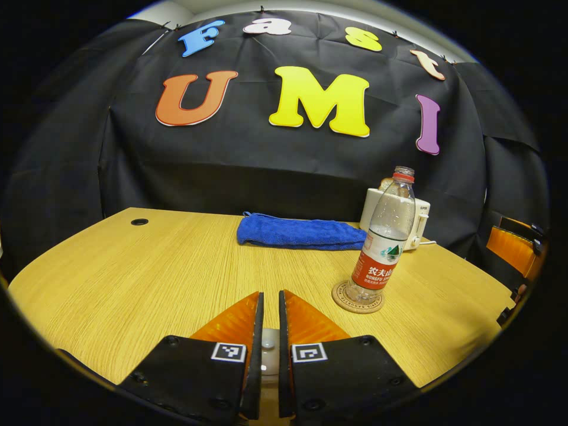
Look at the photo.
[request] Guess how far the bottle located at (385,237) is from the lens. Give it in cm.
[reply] Roughly 20.4 cm.
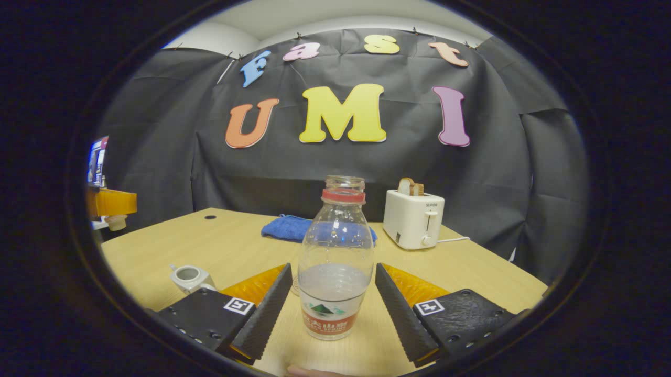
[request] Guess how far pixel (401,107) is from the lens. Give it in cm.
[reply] Roughly 56.3 cm.
